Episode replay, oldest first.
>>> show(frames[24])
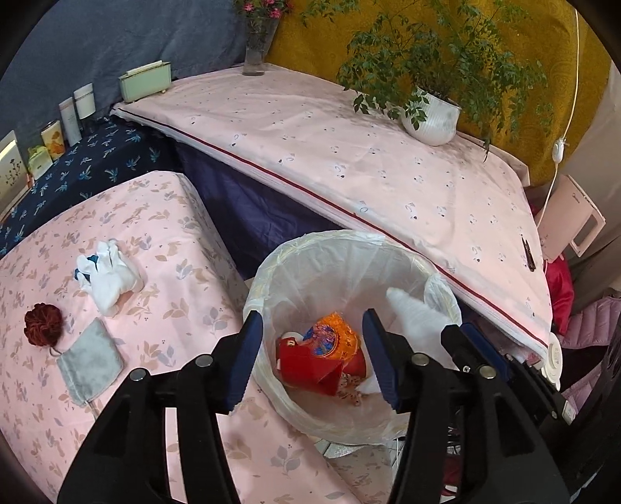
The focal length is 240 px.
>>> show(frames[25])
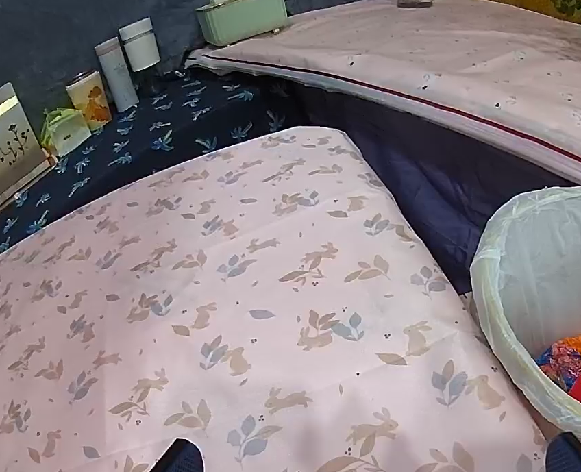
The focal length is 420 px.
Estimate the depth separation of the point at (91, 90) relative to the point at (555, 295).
51.7 centimetres
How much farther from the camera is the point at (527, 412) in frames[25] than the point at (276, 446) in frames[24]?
3.8 centimetres
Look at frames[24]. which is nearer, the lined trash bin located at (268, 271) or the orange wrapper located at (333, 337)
The lined trash bin
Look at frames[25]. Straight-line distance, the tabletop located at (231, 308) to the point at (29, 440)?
21.1 centimetres
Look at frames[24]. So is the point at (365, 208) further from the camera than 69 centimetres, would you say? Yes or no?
No
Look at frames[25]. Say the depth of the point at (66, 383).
30.6 centimetres
